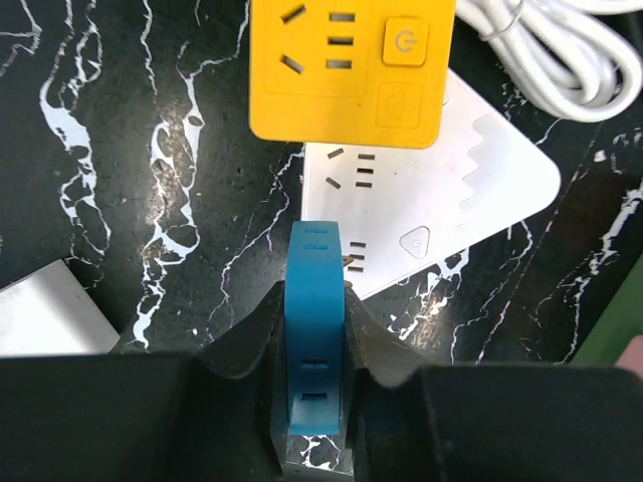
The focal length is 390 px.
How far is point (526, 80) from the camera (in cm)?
18.7
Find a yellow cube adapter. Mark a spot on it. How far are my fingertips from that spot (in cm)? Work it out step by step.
Where the fingertips would meet: at (317, 295), depth ~ 14.9 cm
Yellow cube adapter: at (347, 70), depth ~ 11.5 cm
Forward = object depth - fingertip depth = 11.5 - 14.9 = -3.4 cm
Right of the fingertips ~ 0.9 cm
Down from the fingertips ~ -7.0 cm
Total distance = sqrt(forward**2 + right**2 + down**2) = sqrt((-3.4)**2 + 0.9**2 + (-7.0)**2) = 7.8 cm
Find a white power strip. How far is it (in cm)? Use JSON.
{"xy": [407, 206], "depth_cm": 17.9}
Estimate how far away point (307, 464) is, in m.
0.27
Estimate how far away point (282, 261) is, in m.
0.23
